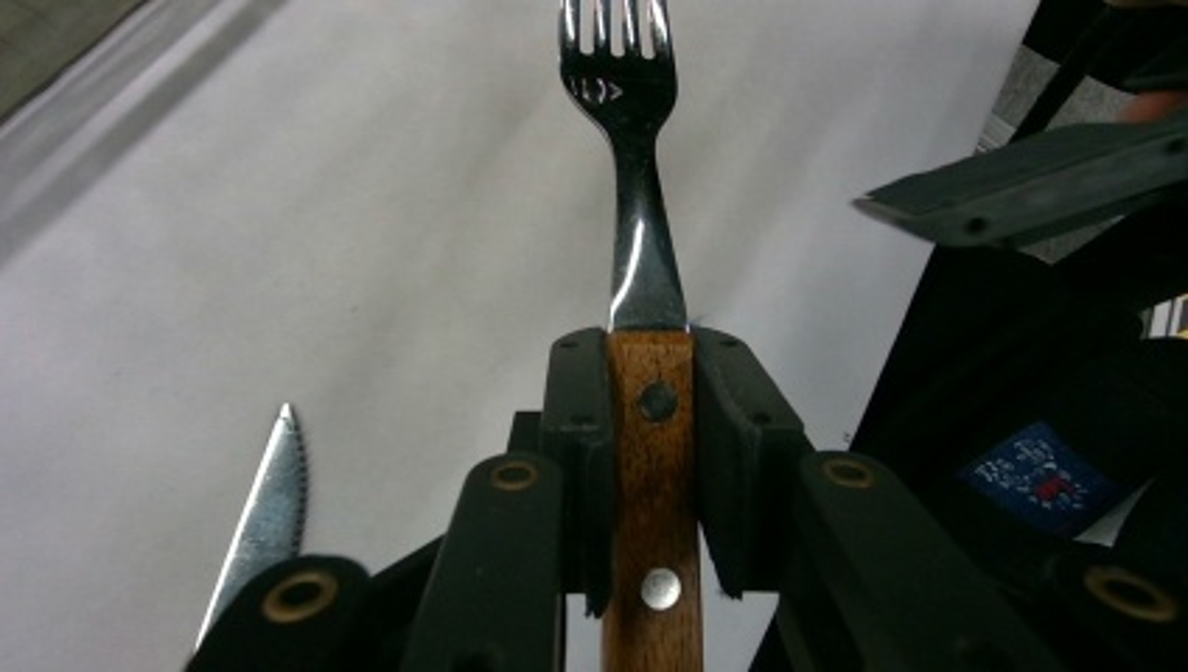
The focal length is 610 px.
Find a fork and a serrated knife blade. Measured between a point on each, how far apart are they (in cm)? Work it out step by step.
Fork: pixel (620, 85), depth ≈ 10.3 cm
Serrated knife blade: pixel (264, 541), depth ≈ 14.6 cm
Gap across the image ≈ 12.5 cm
Depth gap = 14.6 − 10.3 = 4.3 cm
Distance = √(gap across the image² + depth gap²) = √(12.5² + 4.3²) = 13.2 cm
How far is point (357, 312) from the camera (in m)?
0.165
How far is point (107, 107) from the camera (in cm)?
16.3
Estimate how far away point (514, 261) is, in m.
0.178
